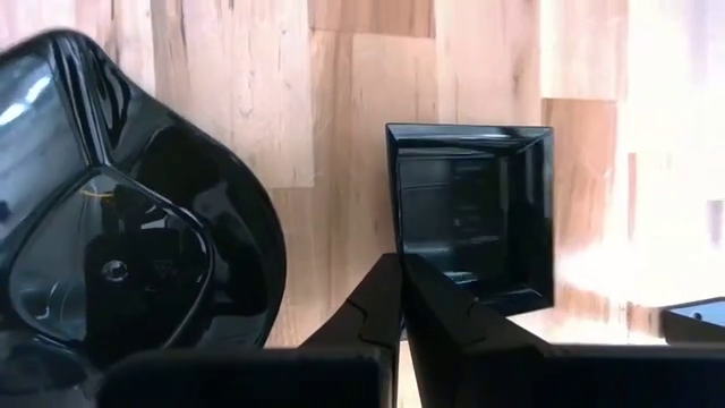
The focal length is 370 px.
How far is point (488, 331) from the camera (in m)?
0.06
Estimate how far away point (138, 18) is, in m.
0.10
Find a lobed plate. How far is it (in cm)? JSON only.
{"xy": [113, 237], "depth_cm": 9.8}
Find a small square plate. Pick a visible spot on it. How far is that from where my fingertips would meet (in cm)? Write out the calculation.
Where the fingertips would meet: pixel (404, 266), depth ≈ 10.9 cm
Small square plate: pixel (470, 215), depth ≈ 12.3 cm
Forward = object depth - fingertip depth = 12.3 - 10.9 = 1.4 cm
Right of the fingertips ≈ 2.4 cm
Down from the fingertips ≈ -1.4 cm
Total distance = √(forward² + right² + down²) = √(1.4² + 2.4² + (-1.4)²) = 3.1 cm
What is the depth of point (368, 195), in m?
0.12
